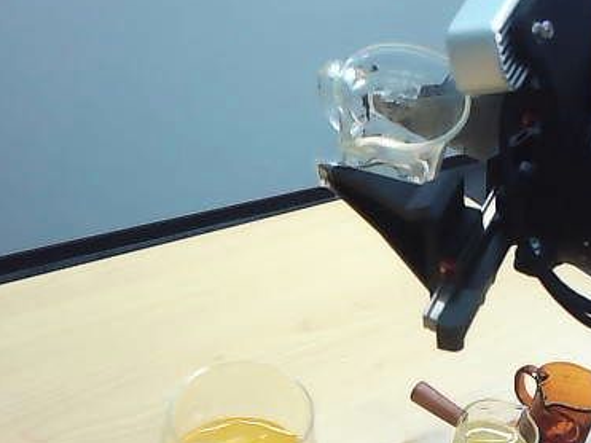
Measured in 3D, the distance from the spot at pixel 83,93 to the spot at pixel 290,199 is 808 mm.
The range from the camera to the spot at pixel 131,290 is 729 mm.
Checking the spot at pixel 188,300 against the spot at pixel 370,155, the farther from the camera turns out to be the spot at pixel 188,300.
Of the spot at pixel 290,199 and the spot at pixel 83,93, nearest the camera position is the spot at pixel 83,93.
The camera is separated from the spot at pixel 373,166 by 327 mm.
